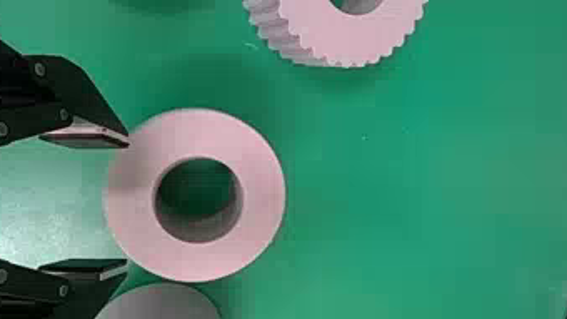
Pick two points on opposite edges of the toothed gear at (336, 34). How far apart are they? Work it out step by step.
Physical span ≈ 9.1 cm
Edge pixels: (259, 34), (409, 34)
Span in pixels = 409 − 259 = 150 px
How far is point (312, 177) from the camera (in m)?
0.280
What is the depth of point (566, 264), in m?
0.479
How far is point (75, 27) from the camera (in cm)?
19.4
